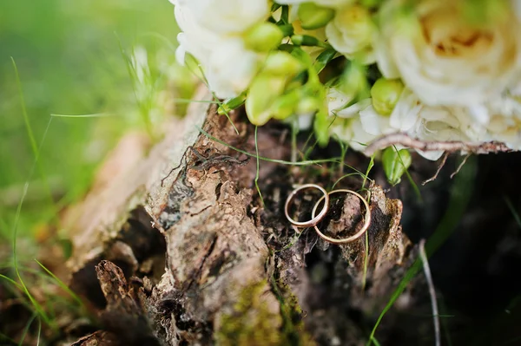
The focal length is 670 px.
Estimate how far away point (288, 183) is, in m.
0.303
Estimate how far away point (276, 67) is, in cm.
23.7
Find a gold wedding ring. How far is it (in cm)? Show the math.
Location: (349, 238)
Edges: (313, 225), (370, 215)
Span in the image = √((370 - 313)² + (225 - 215)²) = 58 px
Actual span ≈ 2.3 cm
Depth = focal length · actual span / span in the image = 670 · 2.3 / 58 = 26.6 cm
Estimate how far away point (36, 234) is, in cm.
40.1
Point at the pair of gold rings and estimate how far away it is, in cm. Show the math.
Location: (324, 212)
Edges: (286, 201), (368, 225)
Span in the image = √((368 - 286)² + (225 - 201)²) = 85 px
Actual span ≈ 3.5 cm
Depth = focal length · actual span / span in the image = 670 · 3.5 / 85 = 27.6 cm
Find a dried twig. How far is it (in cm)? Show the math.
Location: (435, 146)
Edges: (369, 144), (511, 149)
Span in the image = √((511 - 369)² + (149 - 144)²) = 142 px
Actual span ≈ 5.4 cm
Depth = focal length · actual span / span in the image = 670 · 5.4 / 142 = 25.5 cm
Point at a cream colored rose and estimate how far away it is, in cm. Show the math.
Location: (352, 33)
Edges: (343, 7), (364, 63)
Span in the image = √((364 - 343)² + (63 - 7)²) = 60 px
Actual span ≈ 2.1 cm
Depth = focal length · actual span / span in the image = 670 · 2.1 / 60 = 23.4 cm
